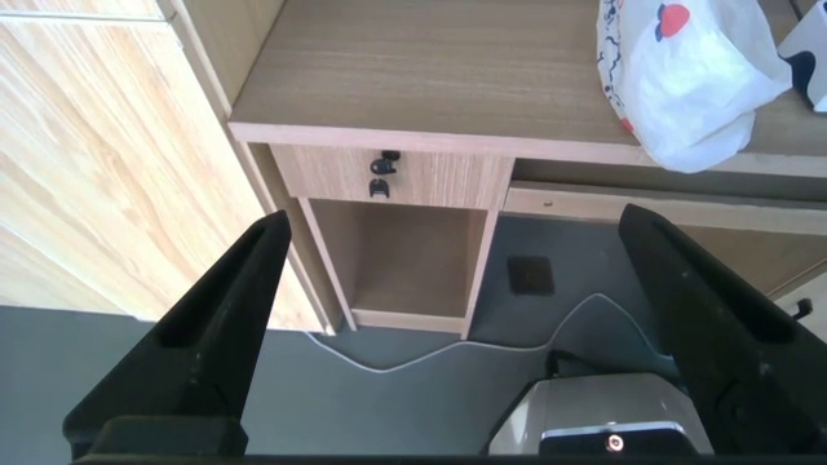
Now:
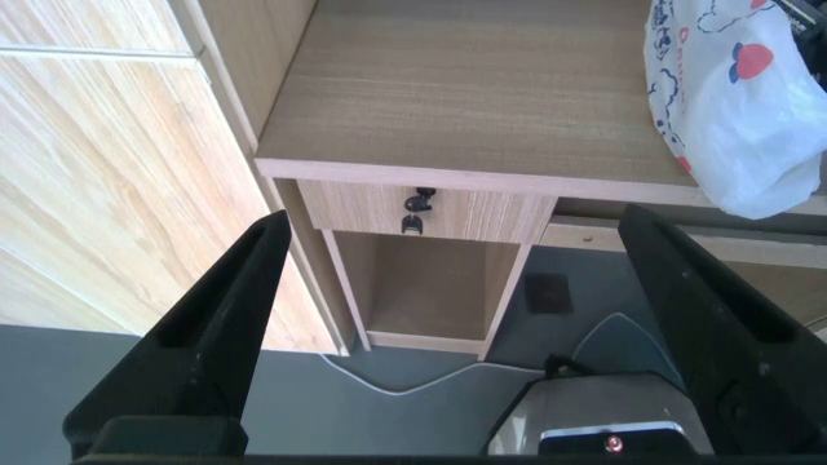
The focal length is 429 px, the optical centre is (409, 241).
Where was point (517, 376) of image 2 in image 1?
[501, 355]
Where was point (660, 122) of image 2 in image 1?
[607, 87]
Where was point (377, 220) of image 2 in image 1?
[348, 186]
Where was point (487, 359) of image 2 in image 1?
[470, 338]
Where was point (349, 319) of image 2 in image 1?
[333, 297]
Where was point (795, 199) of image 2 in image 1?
[724, 154]
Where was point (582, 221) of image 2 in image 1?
[540, 185]
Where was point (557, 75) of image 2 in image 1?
[516, 48]
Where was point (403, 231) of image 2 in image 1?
[372, 197]
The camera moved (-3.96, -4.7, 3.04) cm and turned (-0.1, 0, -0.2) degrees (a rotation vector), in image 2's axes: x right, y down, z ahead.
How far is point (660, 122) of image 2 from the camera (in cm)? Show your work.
Same point in image 1: (607, 87)
Lens distortion: small
With the camera's turn undone = (607, 87) rotated by (0.1, 0, 0.2) degrees = (608, 87)
Parallax in x = 608 − 660 = -52 px
Pixels from centre = 608 − 409 = 199 px
Depth = (focal length × move right − pixels from centre × move ahead) / parallax = (429 × (-3.96) − 199 × 3.04) / (-52) = (-1698.84 − 604.96) / (-52) = -2303.8 / (-52) = 44.3 cm
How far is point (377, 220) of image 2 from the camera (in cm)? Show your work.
Same point in image 1: (348, 186)
Lens distortion: small
With the camera's turn undone = (348, 186) rotated by (0.1, 0, 0.2) degrees = (348, 185)
Parallax in y = 185 − 220 = -35 px
Pixels from centre = 185 − 241 = -56 px
Depth = (focal length × move down − pixels from centre × move ahead) / parallax = (429 × (-4.7) − (-56) × 3.04) / (-35) = (-2016.3 − (-170.24)) / (-35) = -1846.06 / (-35) = 52.7 cm
